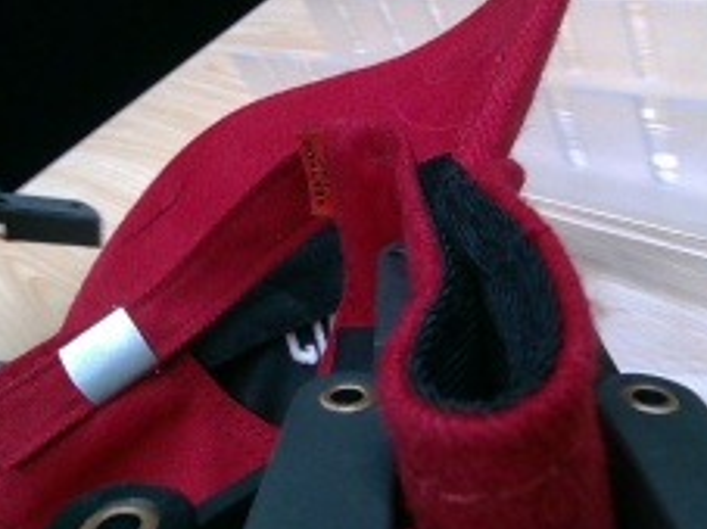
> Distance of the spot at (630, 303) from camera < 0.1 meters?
no
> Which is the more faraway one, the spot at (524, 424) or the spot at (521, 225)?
spot at (521, 225)
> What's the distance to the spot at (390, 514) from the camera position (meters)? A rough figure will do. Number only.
0.06
